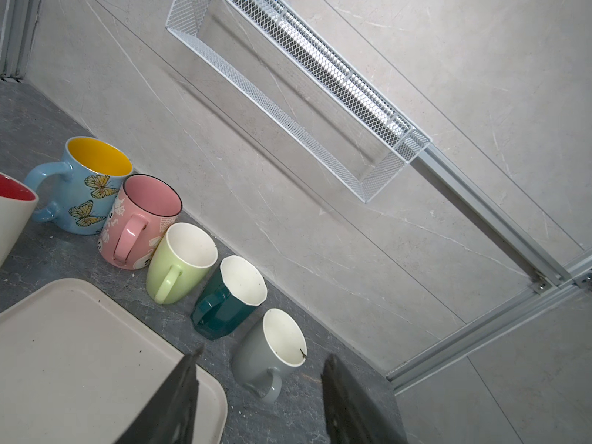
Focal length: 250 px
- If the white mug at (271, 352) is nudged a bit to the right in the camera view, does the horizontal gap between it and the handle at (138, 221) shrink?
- no
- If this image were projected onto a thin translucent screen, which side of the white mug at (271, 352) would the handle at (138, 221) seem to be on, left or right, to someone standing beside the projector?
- left
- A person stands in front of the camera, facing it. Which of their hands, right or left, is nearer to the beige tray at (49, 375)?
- right
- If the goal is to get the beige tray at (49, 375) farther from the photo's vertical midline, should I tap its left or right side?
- right
